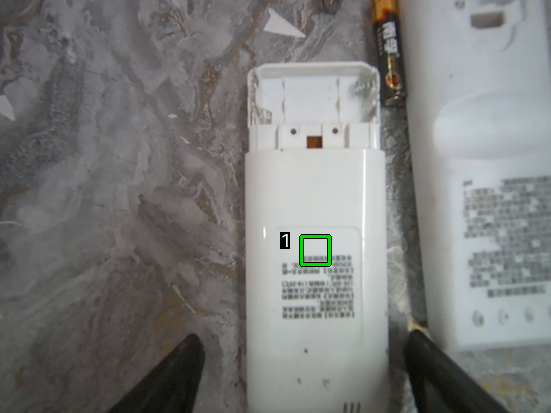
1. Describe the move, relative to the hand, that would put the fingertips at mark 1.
In the tool frame, mark 1 is offset from the fingertips by 0.5cm to the right, 3.9cm up and 0.7cm forward.
